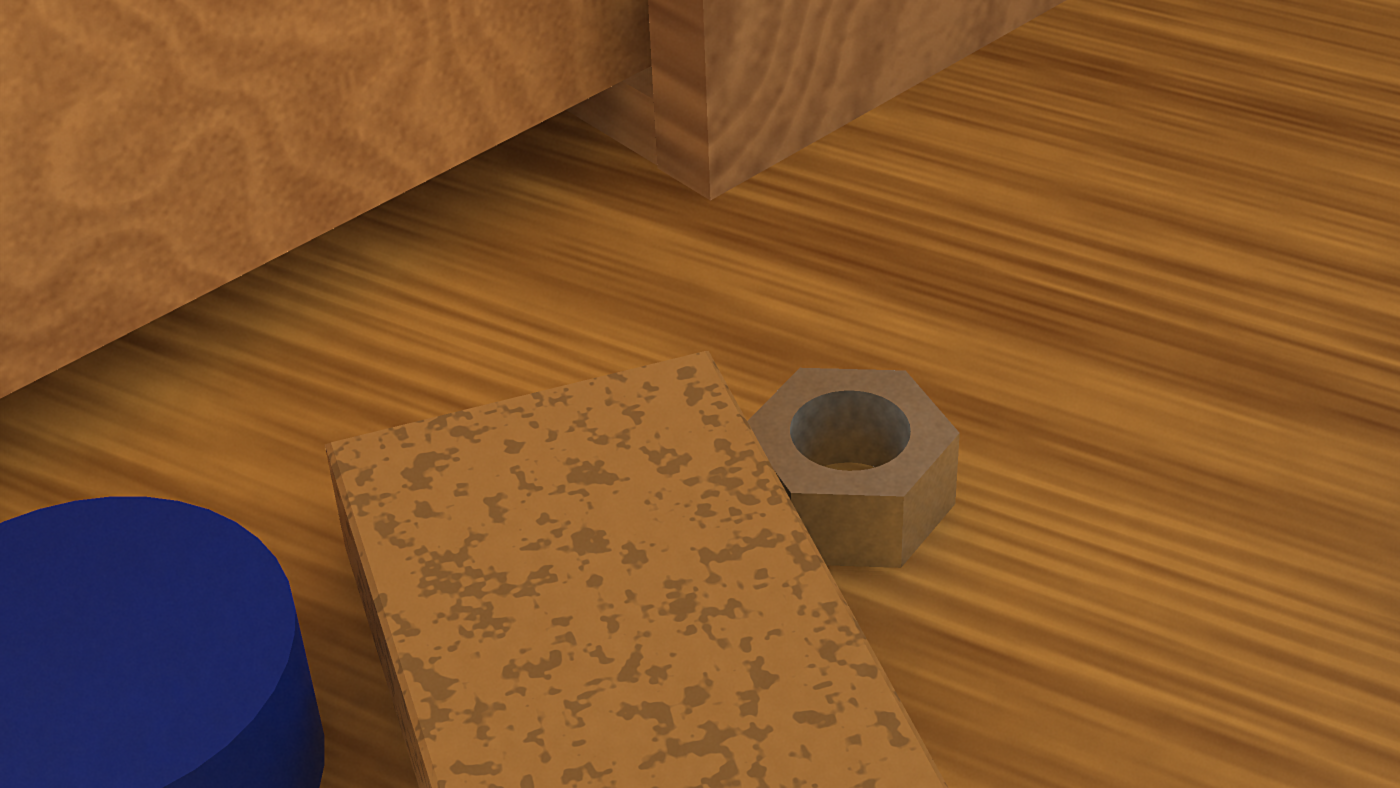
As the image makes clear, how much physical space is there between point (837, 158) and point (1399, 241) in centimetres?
9.2

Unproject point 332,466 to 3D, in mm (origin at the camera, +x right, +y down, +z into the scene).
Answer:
(-48, 9, 278)

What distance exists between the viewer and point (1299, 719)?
10.48 inches

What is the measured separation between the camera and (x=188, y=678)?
0.246 m

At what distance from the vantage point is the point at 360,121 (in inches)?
12.71

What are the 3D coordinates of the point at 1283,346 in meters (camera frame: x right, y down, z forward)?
(0.088, -0.007, 0.321)

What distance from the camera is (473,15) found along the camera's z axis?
1.078 feet

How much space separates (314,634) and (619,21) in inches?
4.80

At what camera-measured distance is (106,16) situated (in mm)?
283

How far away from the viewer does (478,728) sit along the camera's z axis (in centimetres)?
24.2

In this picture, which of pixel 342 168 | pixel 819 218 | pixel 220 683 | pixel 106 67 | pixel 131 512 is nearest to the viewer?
pixel 220 683

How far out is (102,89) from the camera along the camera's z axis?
28.8cm

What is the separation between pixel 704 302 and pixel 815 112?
0.048 m

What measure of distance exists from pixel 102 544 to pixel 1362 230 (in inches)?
7.95

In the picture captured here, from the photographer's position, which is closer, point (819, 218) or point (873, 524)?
point (873, 524)

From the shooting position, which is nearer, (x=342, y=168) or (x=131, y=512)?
(x=131, y=512)

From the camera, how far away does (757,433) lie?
0.950 feet
